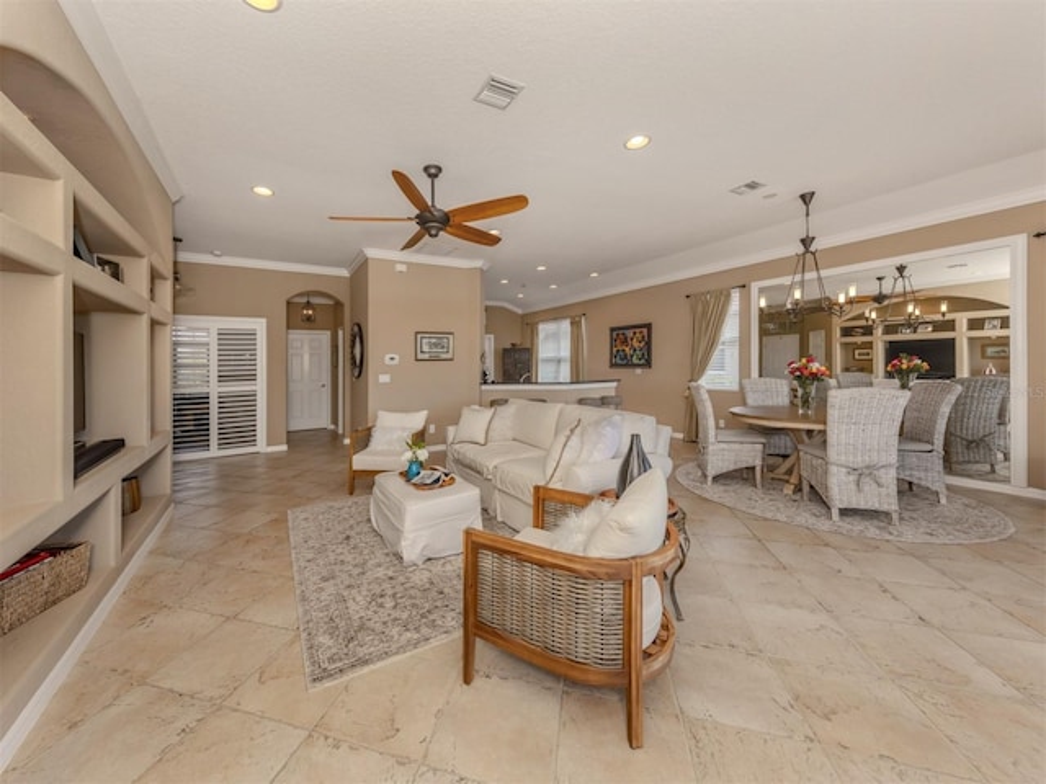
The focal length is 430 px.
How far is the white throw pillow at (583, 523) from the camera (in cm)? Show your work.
Opposite edges: (598, 498), (564, 552)
Real size ≈ 25.1 cm
Apparent size = √((598 - 564)² + (552 - 498)²) = 64 px
Depth = focal length · real size / apparent size = 430 · 25.1 / 64 = 168.6 cm
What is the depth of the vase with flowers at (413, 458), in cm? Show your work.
Opposite edges: (418, 440), (411, 482)
Real size ≈ 30.2 cm
Apparent size = √((418 - 411)² + (482 - 440)²) = 43 px
Depth = focal length · real size / apparent size = 430 · 30.2 / 43 = 302.0 cm
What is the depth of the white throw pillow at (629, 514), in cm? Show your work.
Opposite edges: (660, 468), (591, 557)
Real size ≈ 36.5 cm
Apparent size = √((660 - 591)² + (557 - 468)²) = 113 px
Depth = focal length · real size / apparent size = 430 · 36.5 / 113 = 138.9 cm
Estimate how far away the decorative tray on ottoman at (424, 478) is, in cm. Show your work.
Opposite edges: (404, 482), (453, 474)
Real size ≈ 34.0 cm
Apparent size = √((453 - 404)² + (482 - 474)²) = 50 px
Depth = focal length · real size / apparent size = 430 · 34.0 / 50 = 292.4 cm
